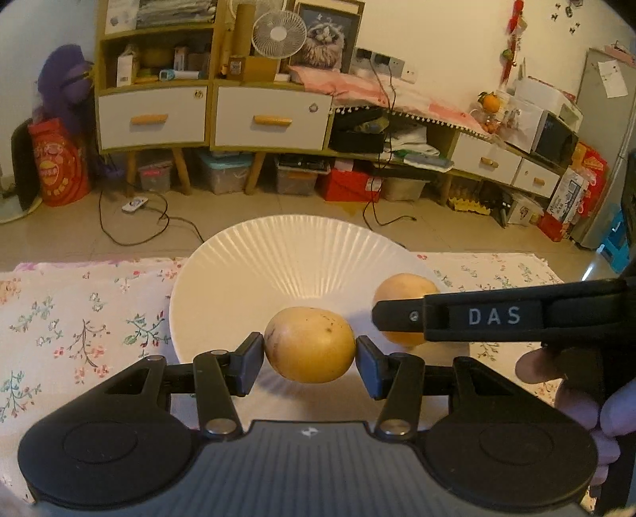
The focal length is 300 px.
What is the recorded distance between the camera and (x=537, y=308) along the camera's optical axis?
0.248ft

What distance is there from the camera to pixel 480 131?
1002 millimetres

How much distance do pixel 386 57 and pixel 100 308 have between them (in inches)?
51.12

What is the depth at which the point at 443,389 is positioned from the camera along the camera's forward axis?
88 millimetres

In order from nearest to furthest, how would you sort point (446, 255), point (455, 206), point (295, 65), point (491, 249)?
point (446, 255), point (295, 65), point (491, 249), point (455, 206)

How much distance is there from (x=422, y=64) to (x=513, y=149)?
595 millimetres

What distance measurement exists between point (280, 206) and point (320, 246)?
2.550ft

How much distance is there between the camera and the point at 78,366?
0.15 meters

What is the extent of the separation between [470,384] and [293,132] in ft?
3.13

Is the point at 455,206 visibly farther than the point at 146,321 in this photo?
Yes

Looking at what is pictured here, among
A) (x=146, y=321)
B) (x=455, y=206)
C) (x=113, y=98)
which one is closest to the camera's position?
(x=146, y=321)

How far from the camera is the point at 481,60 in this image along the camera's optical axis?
1.00 metres

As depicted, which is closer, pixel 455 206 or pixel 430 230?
pixel 430 230

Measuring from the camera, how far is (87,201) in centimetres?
86.1

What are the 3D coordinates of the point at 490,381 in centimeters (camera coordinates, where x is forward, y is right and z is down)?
(7.4, 5.6, 3.4)

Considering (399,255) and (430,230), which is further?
(430,230)

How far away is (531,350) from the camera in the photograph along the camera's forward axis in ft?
0.79

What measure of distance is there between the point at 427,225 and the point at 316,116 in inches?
23.41

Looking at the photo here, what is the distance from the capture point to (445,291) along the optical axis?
231mm

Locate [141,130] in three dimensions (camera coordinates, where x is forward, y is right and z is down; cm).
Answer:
(74.3, -52.5, -44.3)

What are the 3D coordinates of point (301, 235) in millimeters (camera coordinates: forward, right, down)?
(266, -7, -33)

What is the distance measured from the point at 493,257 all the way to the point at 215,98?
32.90 inches

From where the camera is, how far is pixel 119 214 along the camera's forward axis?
2.707 ft
